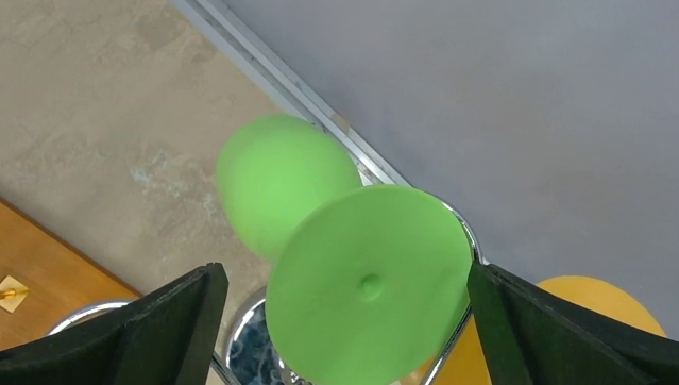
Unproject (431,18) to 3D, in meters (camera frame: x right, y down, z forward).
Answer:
(0.063, -0.119, 0.309)

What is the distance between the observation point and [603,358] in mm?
72

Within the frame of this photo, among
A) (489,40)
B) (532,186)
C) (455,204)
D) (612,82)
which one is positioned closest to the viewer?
(612,82)

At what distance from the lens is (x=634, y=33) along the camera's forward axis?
20.9 centimetres

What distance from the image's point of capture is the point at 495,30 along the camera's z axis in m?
0.275

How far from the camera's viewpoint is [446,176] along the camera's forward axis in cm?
47.6

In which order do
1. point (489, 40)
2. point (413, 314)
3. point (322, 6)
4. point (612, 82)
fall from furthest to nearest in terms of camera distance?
1. point (322, 6)
2. point (489, 40)
3. point (612, 82)
4. point (413, 314)

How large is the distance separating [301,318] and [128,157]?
391 millimetres

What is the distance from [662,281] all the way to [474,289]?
283 millimetres

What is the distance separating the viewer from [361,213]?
16.2 cm

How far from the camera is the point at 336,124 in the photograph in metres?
0.545

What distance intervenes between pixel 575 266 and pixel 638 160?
0.183m

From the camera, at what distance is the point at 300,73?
1.786 ft

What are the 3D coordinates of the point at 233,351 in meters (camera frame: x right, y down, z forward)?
(-0.103, 0.154, 0.455)

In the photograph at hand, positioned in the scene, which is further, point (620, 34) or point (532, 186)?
point (532, 186)

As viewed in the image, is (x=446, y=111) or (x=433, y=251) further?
(x=446, y=111)

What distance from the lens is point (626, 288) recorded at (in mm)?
386

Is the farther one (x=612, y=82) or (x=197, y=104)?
(x=197, y=104)

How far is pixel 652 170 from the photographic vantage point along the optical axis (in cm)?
26.6

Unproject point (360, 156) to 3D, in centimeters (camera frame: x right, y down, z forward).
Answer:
(2.5, -4.2, 54.2)

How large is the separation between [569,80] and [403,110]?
19.0cm

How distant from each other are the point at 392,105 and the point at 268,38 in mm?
189

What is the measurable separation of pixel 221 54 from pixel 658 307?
1.594ft
